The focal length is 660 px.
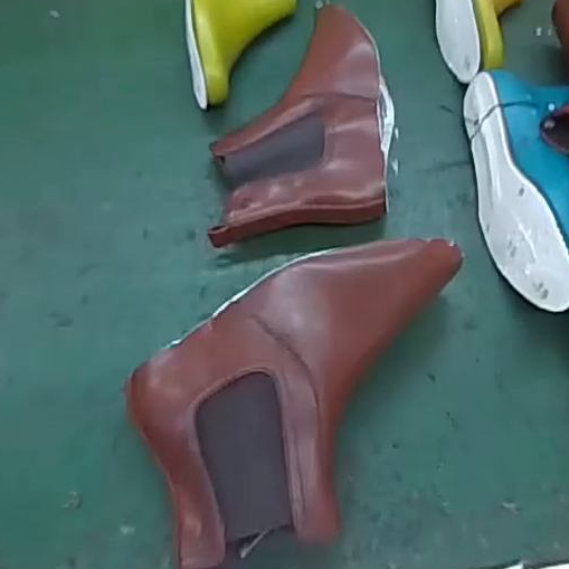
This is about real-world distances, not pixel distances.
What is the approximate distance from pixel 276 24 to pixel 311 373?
44.0 cm

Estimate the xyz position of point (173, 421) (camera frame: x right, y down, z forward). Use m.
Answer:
(-0.075, 0.090, 0.471)

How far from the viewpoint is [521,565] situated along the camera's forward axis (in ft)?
1.510

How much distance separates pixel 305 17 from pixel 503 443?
503 millimetres

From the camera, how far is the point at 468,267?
0.576 m

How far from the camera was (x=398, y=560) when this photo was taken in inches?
18.74

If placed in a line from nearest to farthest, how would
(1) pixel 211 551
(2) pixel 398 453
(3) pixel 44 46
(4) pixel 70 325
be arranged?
(1) pixel 211 551 → (2) pixel 398 453 → (4) pixel 70 325 → (3) pixel 44 46

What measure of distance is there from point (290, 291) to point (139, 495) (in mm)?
185

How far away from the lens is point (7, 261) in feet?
1.965

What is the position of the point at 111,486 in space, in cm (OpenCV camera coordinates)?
(-12.5, 14.3, 51.0)

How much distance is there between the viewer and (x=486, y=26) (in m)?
0.624

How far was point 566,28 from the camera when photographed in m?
0.664

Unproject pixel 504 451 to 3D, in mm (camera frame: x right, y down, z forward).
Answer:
(164, 120, 510)

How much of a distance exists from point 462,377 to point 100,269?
319mm

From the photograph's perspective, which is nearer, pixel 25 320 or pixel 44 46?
pixel 25 320

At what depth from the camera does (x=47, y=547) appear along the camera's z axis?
49.0 centimetres

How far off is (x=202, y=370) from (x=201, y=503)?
84mm

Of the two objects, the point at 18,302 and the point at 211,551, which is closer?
the point at 211,551

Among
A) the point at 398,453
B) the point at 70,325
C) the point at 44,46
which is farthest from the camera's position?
the point at 44,46

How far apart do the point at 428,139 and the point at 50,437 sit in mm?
426

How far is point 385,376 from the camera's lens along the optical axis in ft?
1.747

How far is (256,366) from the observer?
464 millimetres

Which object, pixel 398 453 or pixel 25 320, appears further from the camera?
pixel 25 320
